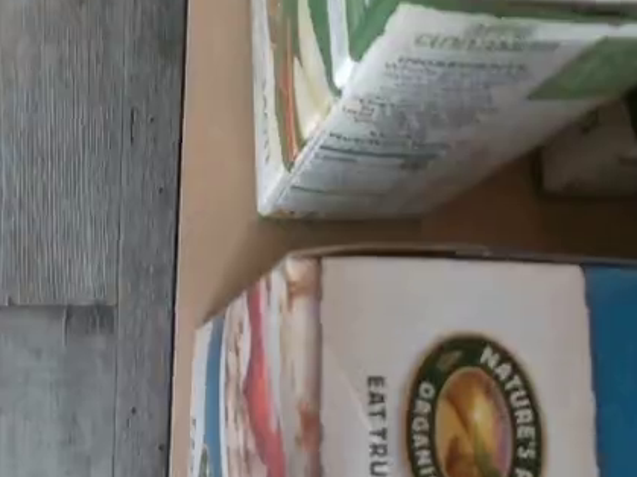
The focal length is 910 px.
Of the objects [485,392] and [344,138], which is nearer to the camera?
[485,392]

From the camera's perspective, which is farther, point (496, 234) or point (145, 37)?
point (145, 37)

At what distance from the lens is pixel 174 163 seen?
0.426m

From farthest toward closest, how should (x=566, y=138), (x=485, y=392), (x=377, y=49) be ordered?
(x=566, y=138), (x=377, y=49), (x=485, y=392)

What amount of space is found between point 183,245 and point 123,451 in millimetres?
113

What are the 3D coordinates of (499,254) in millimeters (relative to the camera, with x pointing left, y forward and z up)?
(-28, 146, -2)

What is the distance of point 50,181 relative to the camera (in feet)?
1.365

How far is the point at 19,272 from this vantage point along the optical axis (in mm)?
406

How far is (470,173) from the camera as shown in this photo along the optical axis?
10.86 inches

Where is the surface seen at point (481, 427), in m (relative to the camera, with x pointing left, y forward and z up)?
(-0.024, 0.137, -0.028)

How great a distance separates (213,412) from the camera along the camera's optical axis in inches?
9.24

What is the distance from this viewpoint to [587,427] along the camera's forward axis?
0.141m

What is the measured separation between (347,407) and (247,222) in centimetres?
21.4

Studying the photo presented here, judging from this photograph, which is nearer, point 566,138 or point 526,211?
point 566,138

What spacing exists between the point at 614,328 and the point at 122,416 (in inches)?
11.66

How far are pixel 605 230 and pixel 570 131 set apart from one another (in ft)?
0.184

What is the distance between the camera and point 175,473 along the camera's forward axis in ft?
1.073

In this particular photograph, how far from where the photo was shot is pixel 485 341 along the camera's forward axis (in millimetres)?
140

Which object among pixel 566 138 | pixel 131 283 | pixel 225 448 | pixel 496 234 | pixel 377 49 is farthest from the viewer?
pixel 131 283

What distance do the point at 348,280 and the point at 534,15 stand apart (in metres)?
0.057

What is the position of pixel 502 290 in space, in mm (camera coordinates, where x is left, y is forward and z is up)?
(-28, 143, -8)

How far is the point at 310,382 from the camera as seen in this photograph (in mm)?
136

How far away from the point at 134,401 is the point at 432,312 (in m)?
0.289
